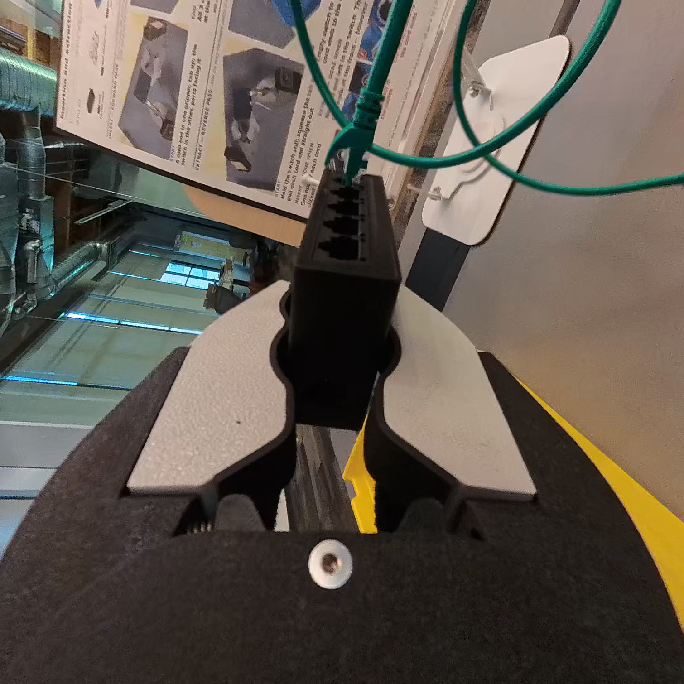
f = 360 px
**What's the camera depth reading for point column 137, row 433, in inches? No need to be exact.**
3

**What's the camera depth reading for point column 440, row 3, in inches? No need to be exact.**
12

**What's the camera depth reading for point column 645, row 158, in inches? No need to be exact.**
11

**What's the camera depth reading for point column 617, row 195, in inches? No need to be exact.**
11

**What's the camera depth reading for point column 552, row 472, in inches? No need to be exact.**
3

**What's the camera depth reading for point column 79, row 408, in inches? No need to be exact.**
123

